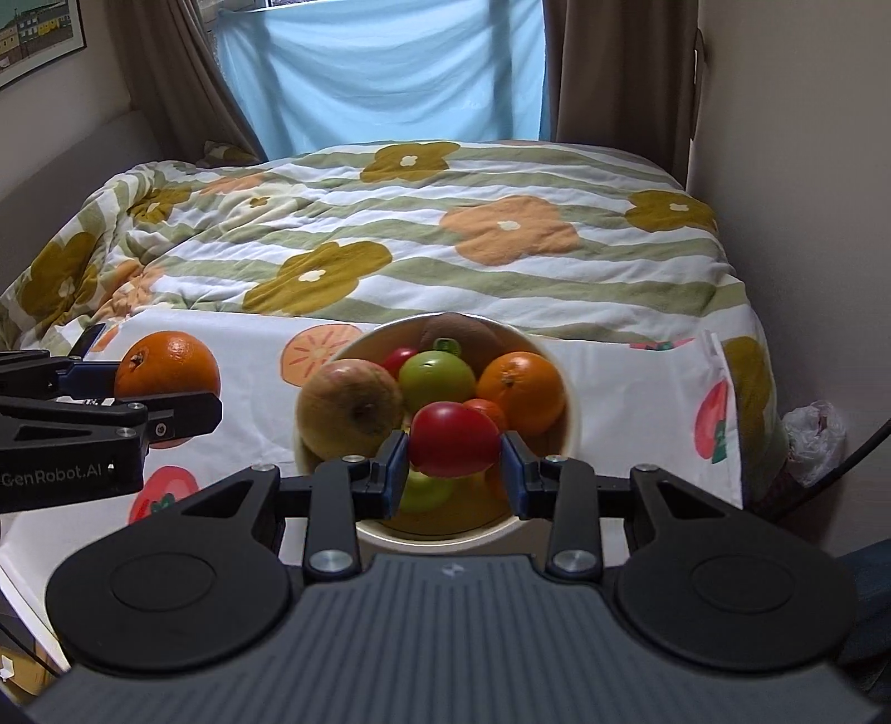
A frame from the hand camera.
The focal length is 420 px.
Query: How wide do my fingers need to spread to hold the large orange at x=521, y=383, in m?
Result: 0.058
Query: How far does the red tomato at x=453, y=441 sit from the large orange at x=521, y=383, in m?
Result: 0.139
Query: closest to cam between the large orange at x=521, y=383 and the red tomato at x=453, y=441?
Result: red tomato
